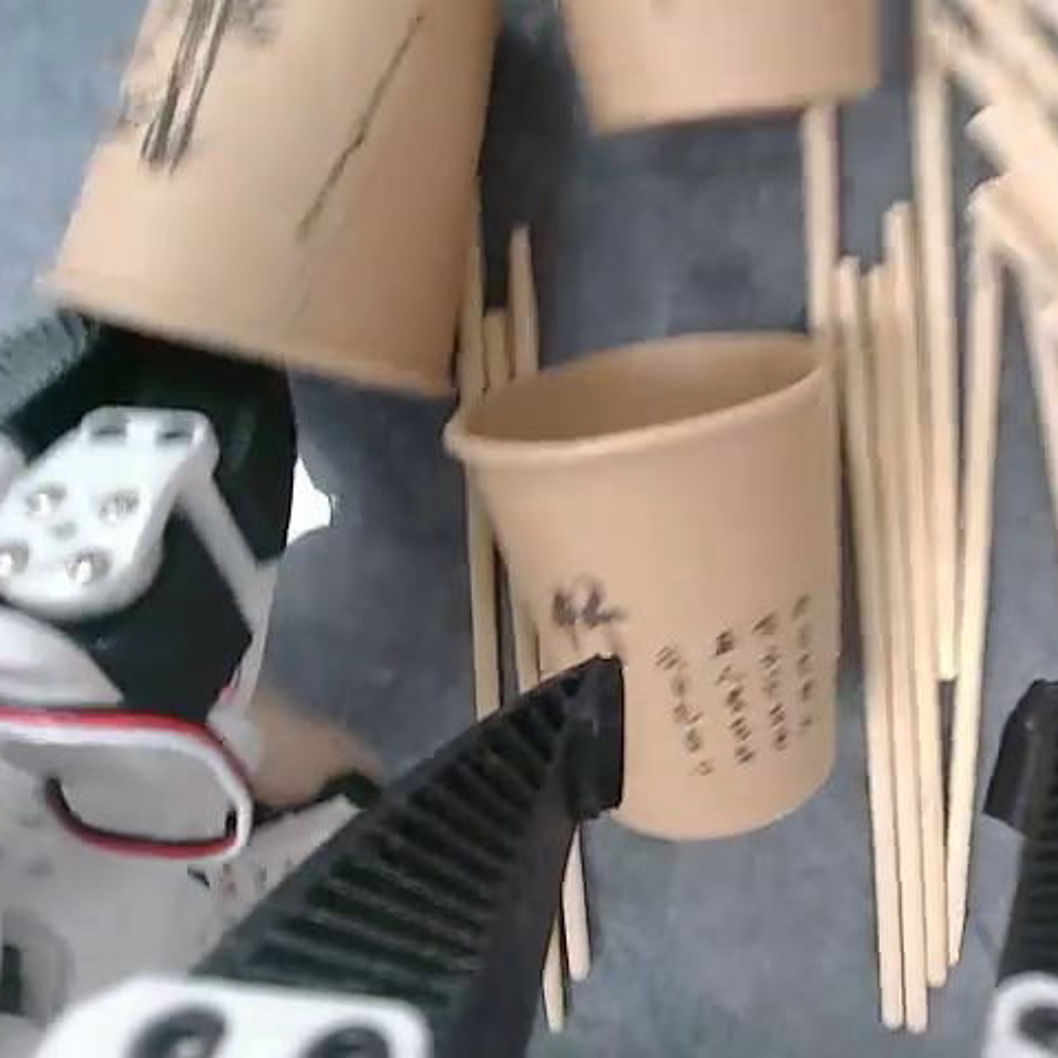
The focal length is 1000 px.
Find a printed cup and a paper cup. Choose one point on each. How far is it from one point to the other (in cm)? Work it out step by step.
Printed cup: at (677, 60), depth ≈ 17.1 cm
Paper cup: at (653, 479), depth ≈ 16.2 cm
Gap across the image ≈ 7.2 cm
Depth gap = 17.1 - 16.2 = 0.9 cm
Straight-line distance = √(gap across the image² + depth gap²) = √(7.2² + 0.9²) = 7.3 cm
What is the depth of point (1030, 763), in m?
0.111
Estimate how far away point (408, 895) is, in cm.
9.0
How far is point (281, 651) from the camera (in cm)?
25.8
